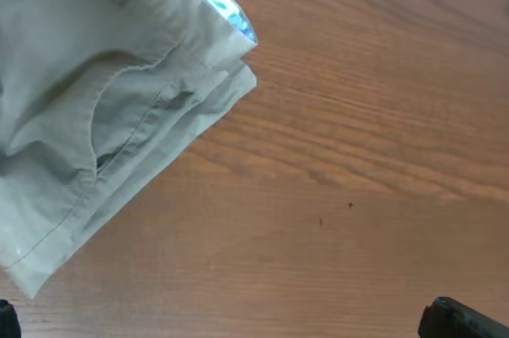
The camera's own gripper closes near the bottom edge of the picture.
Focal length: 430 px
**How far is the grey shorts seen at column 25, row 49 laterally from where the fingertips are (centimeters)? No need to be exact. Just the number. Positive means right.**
-13

